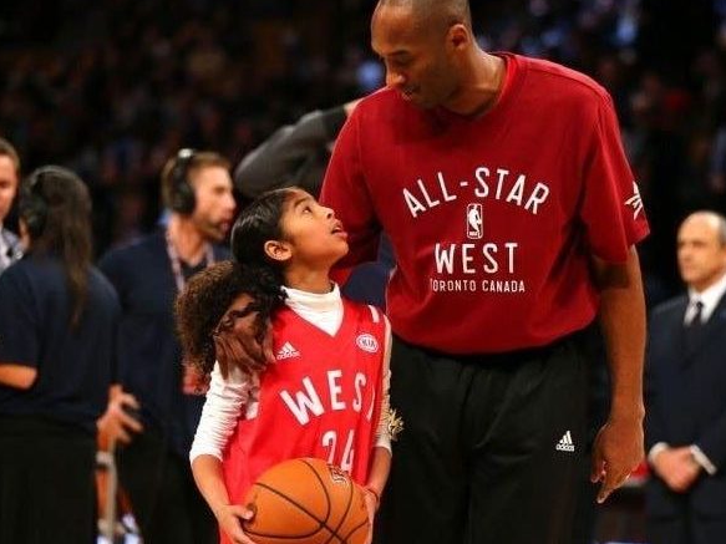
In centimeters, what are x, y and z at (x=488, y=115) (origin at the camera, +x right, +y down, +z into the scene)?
(28, -35, 740)

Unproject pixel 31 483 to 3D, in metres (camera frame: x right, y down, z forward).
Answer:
(-1.24, 0.79, 12.35)

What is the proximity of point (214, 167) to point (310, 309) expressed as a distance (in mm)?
6132

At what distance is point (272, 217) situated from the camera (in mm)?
8117

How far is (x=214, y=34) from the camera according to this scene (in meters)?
36.7

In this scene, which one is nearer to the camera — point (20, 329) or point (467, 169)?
point (467, 169)

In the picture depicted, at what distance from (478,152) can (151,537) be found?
6477mm

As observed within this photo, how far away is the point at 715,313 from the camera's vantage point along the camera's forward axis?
15.4 metres

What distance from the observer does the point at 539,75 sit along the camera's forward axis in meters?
7.50

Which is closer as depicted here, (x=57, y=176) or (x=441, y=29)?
(x=441, y=29)

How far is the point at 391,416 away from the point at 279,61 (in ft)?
95.4

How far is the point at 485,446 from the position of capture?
7.48 m

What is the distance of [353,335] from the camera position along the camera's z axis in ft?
26.4

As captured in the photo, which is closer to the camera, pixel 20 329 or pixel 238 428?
pixel 238 428

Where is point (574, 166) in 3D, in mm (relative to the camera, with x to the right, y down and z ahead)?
(474, -237, 7375)

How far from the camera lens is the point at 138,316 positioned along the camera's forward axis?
14.1m

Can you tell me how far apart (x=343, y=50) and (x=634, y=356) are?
29.4 metres

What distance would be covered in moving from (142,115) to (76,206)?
812 inches

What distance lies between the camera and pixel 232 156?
99.2ft

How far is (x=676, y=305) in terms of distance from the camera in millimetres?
15796

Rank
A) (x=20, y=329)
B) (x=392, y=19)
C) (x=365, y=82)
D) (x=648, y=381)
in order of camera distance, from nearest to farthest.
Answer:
(x=392, y=19), (x=20, y=329), (x=648, y=381), (x=365, y=82)

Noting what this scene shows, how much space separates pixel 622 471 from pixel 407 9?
1268 millimetres

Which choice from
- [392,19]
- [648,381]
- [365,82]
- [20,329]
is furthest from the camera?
[365,82]
